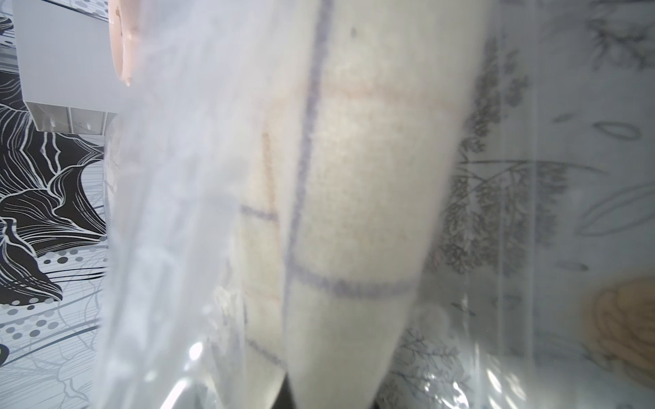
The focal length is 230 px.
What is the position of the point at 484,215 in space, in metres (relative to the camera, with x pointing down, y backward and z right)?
(0.004, -0.084, 0.059)

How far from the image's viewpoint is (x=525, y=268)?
7.8cm

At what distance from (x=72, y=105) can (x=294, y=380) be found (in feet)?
1.935

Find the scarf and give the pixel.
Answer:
[354,177]

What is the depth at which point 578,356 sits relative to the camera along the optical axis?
7.2cm

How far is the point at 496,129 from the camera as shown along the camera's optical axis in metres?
0.079

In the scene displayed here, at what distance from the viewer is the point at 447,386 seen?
0.100 m

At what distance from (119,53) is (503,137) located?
0.525 m

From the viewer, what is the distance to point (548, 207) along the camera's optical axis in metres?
0.072

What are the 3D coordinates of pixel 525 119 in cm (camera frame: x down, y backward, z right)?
(-2.6, -7.4, 6.5)

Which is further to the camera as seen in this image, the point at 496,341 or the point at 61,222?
the point at 61,222

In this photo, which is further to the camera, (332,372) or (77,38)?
(77,38)

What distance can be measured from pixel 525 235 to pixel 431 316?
0.161ft

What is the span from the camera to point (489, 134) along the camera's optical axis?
0.081 m

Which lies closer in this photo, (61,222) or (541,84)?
(541,84)

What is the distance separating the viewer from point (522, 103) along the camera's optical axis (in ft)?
0.242

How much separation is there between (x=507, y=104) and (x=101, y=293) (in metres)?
0.877

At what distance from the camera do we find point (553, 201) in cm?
7.2
